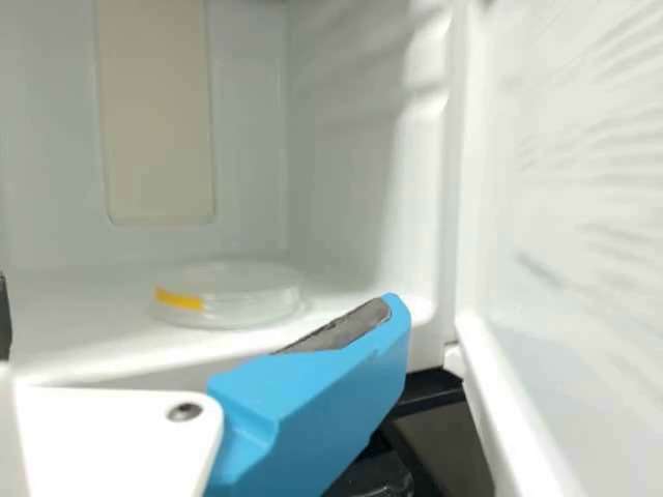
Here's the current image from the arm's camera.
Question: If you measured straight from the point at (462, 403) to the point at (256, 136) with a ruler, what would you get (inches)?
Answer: 14.1

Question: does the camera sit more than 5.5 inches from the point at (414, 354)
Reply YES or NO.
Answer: YES.

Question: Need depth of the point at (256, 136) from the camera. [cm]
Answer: 51.9

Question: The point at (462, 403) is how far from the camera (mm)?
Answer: 293

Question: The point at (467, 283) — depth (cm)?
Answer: 28.5

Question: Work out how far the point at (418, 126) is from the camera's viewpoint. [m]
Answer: 0.290

